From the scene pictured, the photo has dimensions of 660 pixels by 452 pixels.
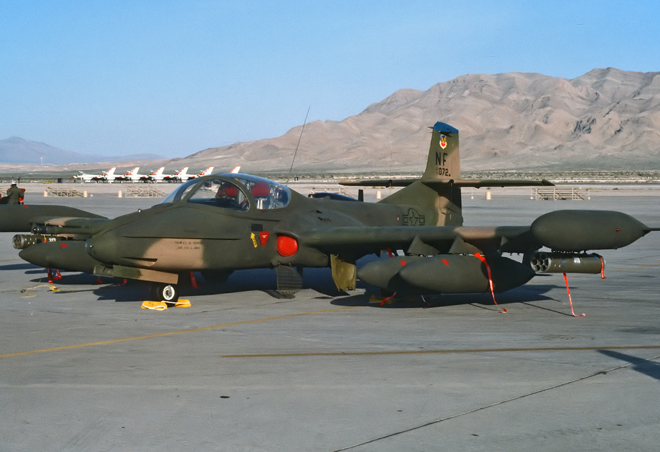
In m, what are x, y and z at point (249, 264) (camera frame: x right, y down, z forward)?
(-1.46, 0.69, 13.31)

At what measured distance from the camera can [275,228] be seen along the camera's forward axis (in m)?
13.6

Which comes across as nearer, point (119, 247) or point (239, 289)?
point (119, 247)

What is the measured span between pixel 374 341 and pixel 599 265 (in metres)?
4.54

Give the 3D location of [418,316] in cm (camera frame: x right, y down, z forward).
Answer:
(145, 149, 1215)

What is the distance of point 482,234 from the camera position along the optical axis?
12.9 meters

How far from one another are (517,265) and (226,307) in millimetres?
5220

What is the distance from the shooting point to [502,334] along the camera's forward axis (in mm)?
10656

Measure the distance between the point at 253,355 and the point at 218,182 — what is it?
5142mm

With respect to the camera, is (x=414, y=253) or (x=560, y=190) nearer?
(x=414, y=253)

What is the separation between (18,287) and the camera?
50.1 ft

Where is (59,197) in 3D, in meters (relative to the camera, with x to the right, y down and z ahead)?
(-23.92, -2.48, 64.80)

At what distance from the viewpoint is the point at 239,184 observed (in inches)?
537

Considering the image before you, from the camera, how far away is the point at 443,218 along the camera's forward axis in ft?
57.3

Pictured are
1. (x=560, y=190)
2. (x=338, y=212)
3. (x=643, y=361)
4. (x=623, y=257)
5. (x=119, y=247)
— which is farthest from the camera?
(x=560, y=190)

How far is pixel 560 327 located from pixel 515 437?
17.4ft

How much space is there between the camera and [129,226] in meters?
12.3

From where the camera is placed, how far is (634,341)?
1012 centimetres

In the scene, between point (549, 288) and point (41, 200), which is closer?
point (549, 288)

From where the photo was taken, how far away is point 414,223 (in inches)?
663

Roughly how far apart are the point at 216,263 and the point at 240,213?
1.07 metres

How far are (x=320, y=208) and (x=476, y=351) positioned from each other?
5.93 m

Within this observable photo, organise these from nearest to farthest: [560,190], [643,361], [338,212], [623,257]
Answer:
[643,361] < [338,212] < [623,257] < [560,190]
